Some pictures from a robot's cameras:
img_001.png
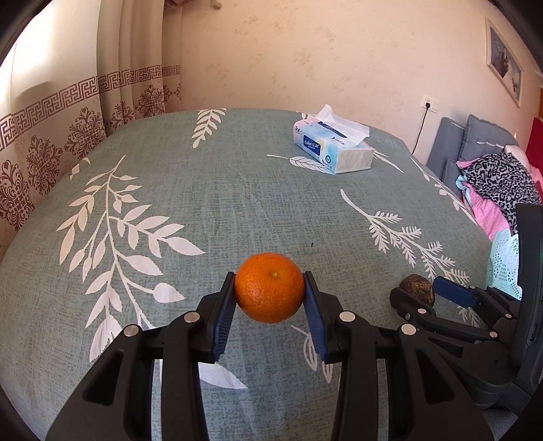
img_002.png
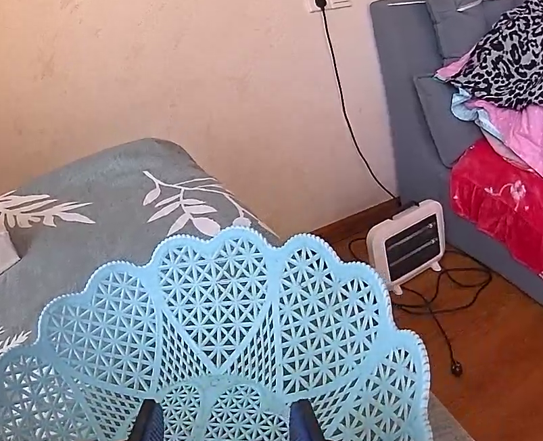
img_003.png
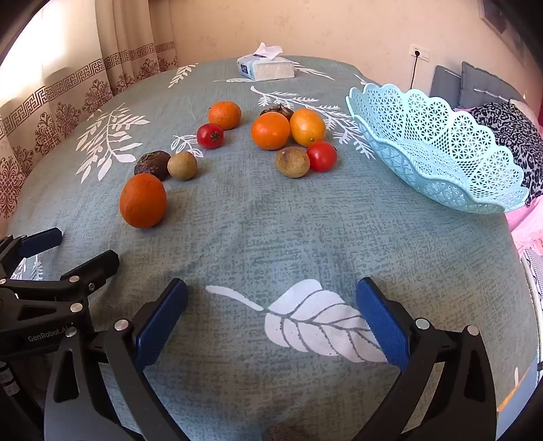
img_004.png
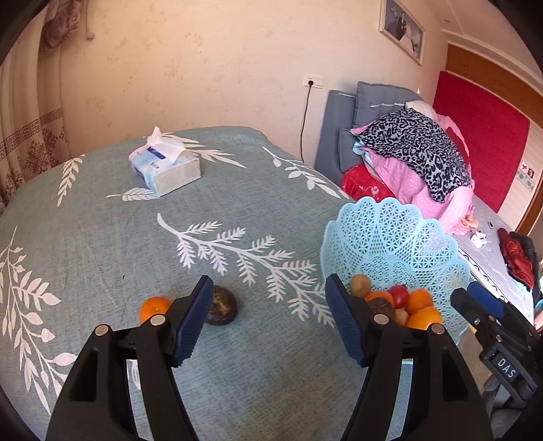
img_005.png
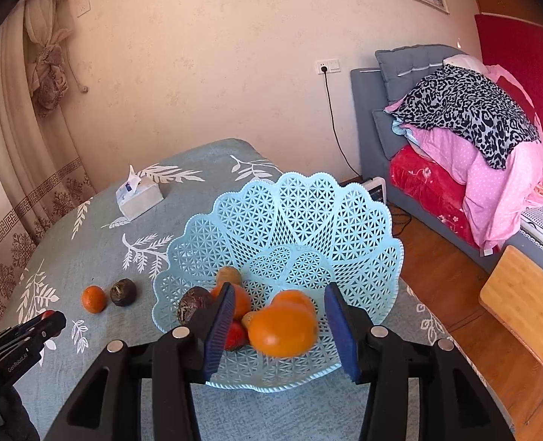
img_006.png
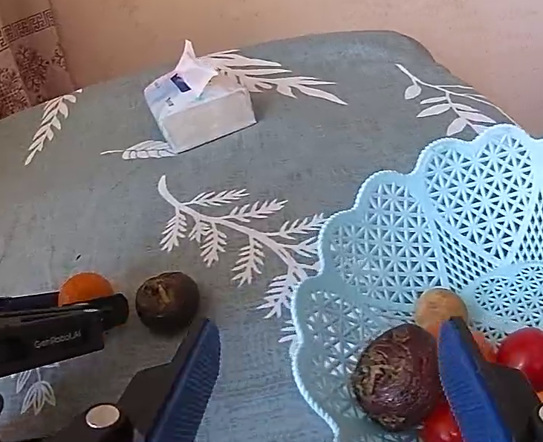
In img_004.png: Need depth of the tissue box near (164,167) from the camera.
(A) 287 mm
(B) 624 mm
A
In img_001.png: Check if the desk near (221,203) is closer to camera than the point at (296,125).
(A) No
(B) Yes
B
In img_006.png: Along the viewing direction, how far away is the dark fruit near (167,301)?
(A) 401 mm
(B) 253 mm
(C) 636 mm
B
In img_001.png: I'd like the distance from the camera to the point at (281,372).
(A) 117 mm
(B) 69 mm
A
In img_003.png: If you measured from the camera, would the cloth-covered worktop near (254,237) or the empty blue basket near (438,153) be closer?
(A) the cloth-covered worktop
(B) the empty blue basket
A
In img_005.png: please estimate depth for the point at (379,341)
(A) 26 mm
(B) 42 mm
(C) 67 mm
C
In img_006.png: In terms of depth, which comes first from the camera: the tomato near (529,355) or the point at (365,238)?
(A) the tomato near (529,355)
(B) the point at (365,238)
A
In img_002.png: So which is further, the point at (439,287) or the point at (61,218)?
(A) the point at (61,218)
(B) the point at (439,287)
B
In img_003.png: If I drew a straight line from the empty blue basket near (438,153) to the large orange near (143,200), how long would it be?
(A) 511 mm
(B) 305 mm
B
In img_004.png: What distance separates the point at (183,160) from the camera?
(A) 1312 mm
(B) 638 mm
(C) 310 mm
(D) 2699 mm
C
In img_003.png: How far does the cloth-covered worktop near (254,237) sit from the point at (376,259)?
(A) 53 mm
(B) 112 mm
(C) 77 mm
C
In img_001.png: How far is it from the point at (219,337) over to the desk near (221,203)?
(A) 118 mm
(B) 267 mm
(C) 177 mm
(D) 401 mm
C
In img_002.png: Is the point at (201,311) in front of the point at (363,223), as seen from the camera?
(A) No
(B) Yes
B
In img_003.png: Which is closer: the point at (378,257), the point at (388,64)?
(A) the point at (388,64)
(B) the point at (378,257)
B
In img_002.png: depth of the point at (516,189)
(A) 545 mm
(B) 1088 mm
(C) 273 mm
B
